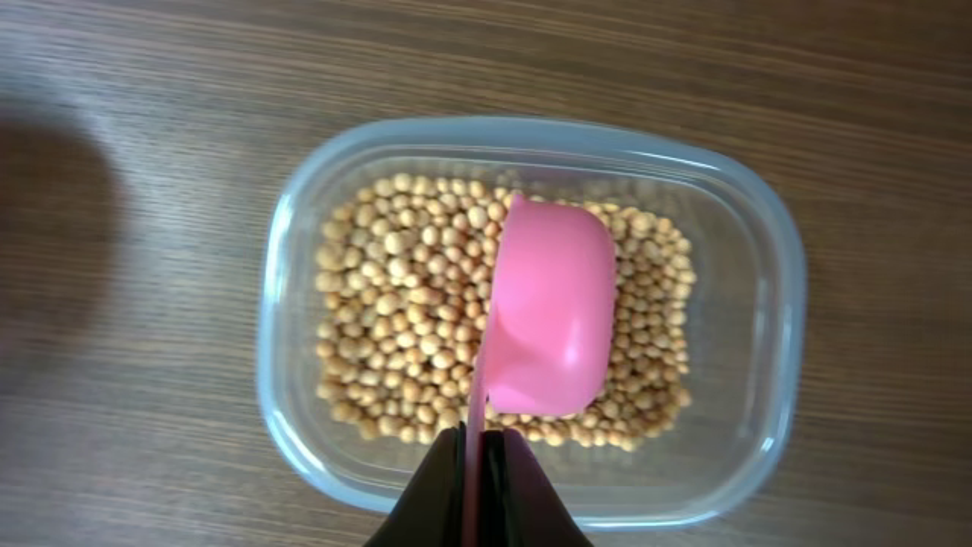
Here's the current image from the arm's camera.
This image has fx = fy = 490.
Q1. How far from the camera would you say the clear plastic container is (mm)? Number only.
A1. 143

